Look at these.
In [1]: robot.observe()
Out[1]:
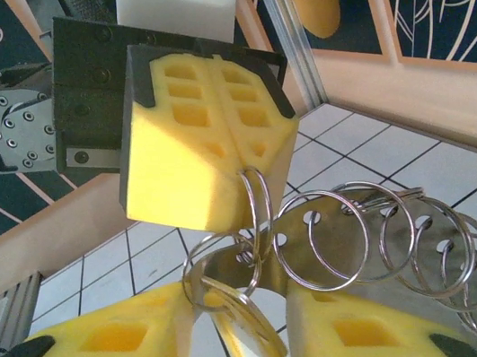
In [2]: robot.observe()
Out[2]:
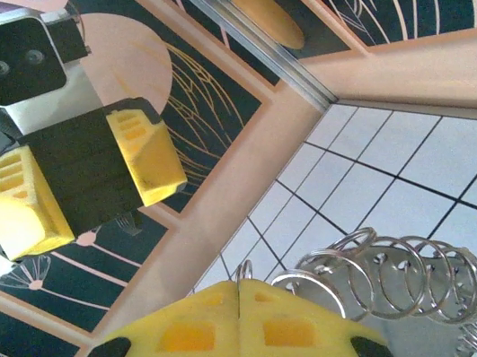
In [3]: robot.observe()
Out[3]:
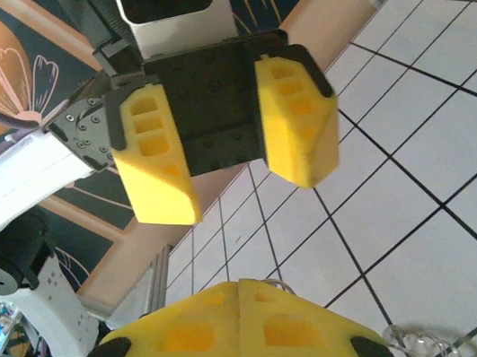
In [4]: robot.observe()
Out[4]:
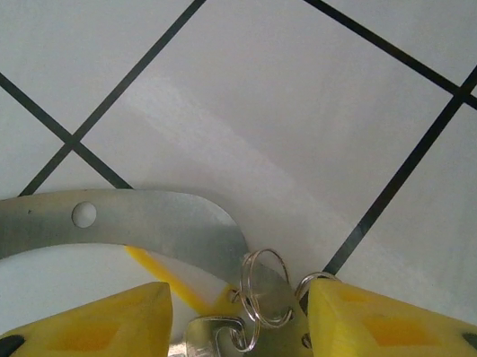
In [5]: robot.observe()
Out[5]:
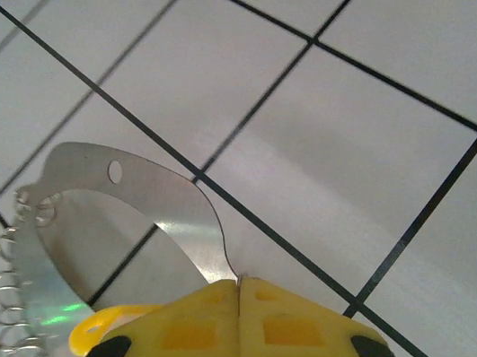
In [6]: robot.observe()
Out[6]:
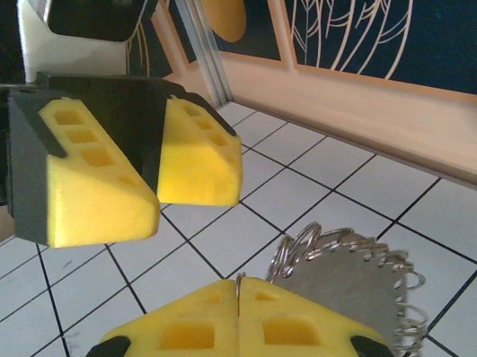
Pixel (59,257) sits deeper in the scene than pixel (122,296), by 10.3 cm.
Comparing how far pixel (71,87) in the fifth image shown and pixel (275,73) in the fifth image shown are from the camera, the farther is pixel (71,87) in the fifth image shown.
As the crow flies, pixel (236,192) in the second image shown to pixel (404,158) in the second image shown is 41.3 cm.
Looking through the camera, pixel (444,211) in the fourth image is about 11.7 cm away.
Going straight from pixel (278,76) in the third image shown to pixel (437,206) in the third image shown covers 24.8 cm.
